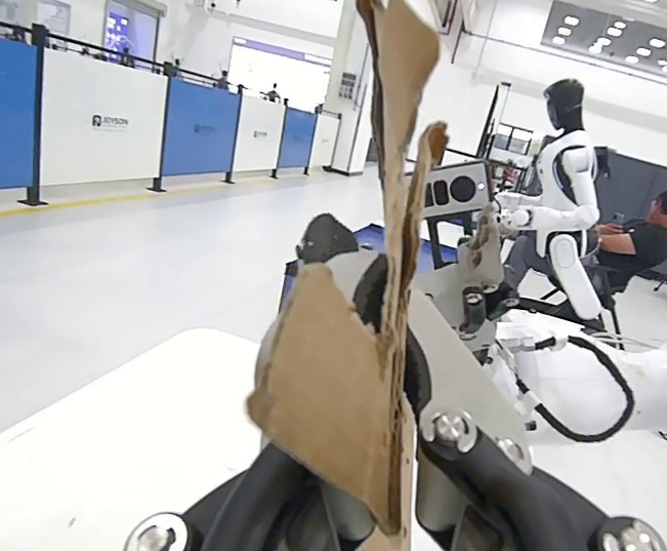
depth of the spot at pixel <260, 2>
658 cm

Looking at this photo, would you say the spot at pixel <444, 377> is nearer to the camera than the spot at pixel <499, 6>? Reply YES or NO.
YES

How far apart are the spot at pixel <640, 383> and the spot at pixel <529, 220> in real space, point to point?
193 cm

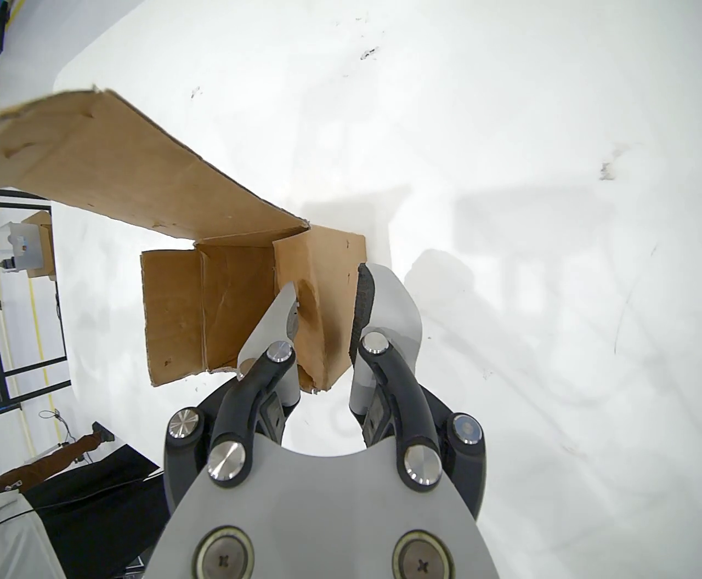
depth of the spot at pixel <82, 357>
42 cm

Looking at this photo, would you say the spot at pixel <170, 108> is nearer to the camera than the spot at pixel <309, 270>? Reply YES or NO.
NO

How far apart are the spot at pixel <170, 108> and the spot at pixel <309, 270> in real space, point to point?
27 cm

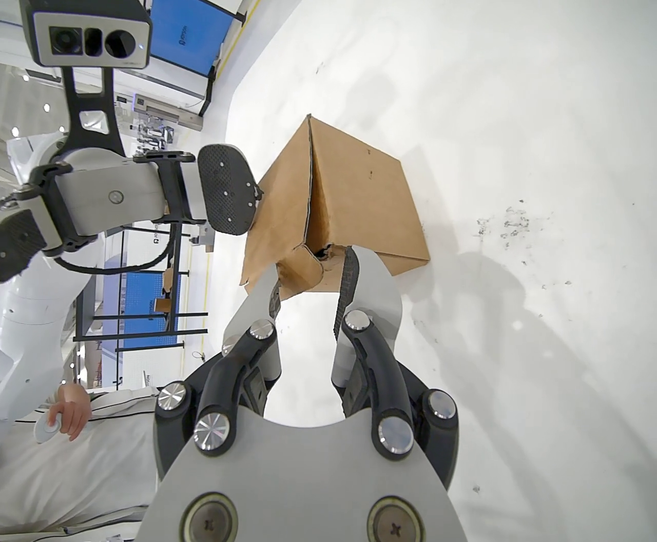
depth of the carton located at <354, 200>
12 cm

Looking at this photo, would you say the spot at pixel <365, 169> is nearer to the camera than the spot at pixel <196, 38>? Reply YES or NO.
YES

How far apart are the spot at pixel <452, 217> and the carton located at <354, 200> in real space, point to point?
7 cm

